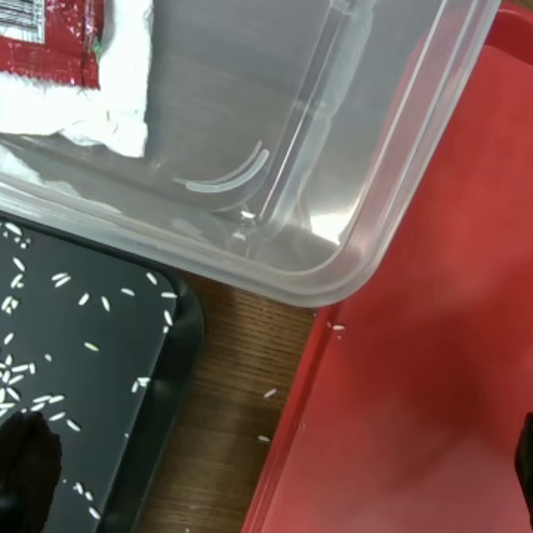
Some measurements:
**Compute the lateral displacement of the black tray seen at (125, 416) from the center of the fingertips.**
left 7.4cm

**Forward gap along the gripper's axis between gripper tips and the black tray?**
around 9.7cm

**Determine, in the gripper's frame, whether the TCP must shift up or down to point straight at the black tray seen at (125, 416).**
down

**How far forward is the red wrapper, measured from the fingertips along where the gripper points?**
around 12.1cm

